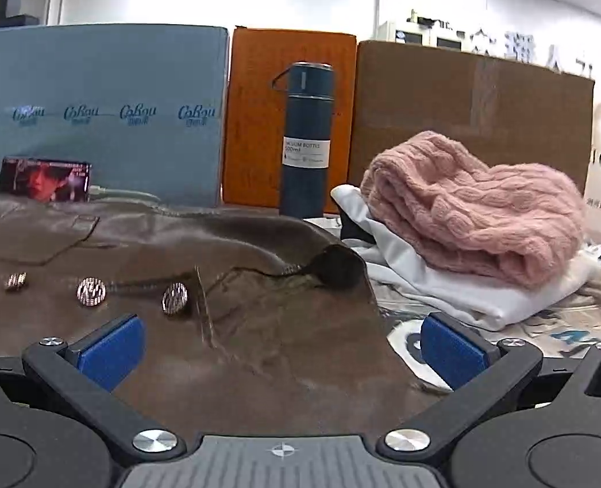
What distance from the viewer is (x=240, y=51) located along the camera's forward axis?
1.994 ft

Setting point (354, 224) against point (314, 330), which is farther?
point (354, 224)

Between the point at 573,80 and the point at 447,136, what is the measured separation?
25.2cm

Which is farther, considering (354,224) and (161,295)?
(354,224)

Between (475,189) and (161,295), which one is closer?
(161,295)

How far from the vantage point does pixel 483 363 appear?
92 mm

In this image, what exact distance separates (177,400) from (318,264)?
0.196 meters

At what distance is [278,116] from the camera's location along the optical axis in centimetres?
64.1

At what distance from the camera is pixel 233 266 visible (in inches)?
13.97

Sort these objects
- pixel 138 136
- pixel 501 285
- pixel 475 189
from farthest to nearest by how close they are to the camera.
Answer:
1. pixel 138 136
2. pixel 475 189
3. pixel 501 285

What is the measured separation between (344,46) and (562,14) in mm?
4773

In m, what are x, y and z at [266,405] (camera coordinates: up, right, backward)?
(-0.080, -0.016, -0.200)

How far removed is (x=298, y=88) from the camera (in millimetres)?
555

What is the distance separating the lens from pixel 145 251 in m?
0.364

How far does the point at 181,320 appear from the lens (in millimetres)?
259

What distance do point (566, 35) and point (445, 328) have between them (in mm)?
5211

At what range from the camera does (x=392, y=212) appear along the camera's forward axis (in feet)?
1.350

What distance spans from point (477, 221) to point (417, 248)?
0.222ft

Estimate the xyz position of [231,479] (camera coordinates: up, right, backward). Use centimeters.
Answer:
(-3.2, -0.9, -5.1)

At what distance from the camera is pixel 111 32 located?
20.50 inches

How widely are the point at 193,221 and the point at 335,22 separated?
392.0 cm

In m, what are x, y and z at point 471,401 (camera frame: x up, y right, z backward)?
(-0.028, 0.030, -0.069)

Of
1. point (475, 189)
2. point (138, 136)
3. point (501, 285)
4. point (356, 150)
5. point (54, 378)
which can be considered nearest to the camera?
point (54, 378)
